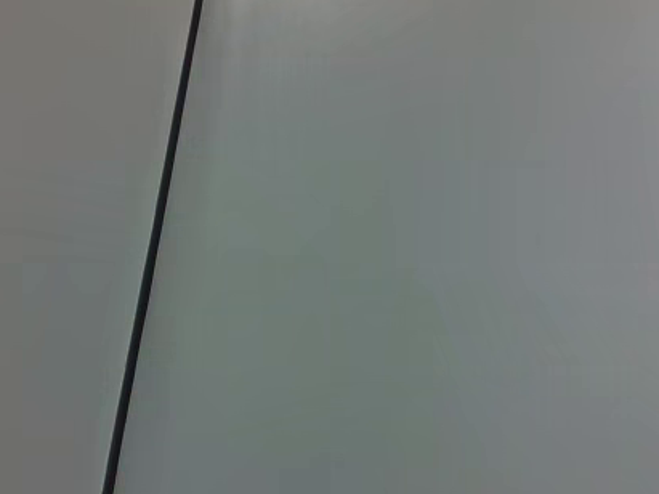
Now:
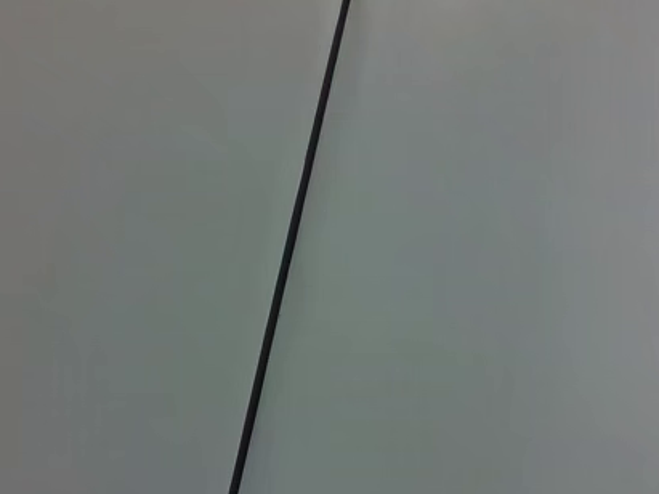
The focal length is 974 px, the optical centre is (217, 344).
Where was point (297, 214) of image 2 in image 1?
[151, 267]
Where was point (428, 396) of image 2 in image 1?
[302, 460]
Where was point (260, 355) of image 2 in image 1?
[115, 428]
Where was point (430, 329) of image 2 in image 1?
[300, 385]
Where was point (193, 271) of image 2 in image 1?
[33, 341]
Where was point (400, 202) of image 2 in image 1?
[261, 247]
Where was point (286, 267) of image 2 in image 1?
[141, 326]
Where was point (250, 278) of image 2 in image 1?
[100, 342]
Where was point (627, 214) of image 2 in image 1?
[501, 244]
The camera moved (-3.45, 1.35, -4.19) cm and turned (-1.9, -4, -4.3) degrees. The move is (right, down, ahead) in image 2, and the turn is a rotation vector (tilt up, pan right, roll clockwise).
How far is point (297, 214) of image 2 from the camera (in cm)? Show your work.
In image 1: (151, 267)
Lens distortion: small
With the camera's turn undone = (151, 267) rotated by (1.9, 4, 4.3) degrees = (226, 232)
Shift in x = 226 − 297 = -71 px
Pixels from centre = 226 − 217 = 9 px
Depth = (focal length × move right − pixels from centre × move ahead) / shift = (974 × (-3.45) − 9 × (-4.19)) / (-71) = (-3360.3 − (-37.71)) / (-71) = -3322.59 / (-71) = 46.8 cm
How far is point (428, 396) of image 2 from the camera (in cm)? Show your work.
In image 1: (302, 460)
Lens distortion: small
With the camera's turn undone = (302, 460) rotated by (1.9, 4, 4.3) degrees = (363, 437)
Shift in x = 363 − 428 = -65 px
Pixels from centre = 363 − 217 = 146 px
Depth = (focal length × move right − pixels from centre × move ahead) / shift = (974 × (-3.45) − 146 × (-4.19)) / (-65) = (-3360.3 − (-611.74)) / (-65) = -2748.56 / (-65) = 42.3 cm
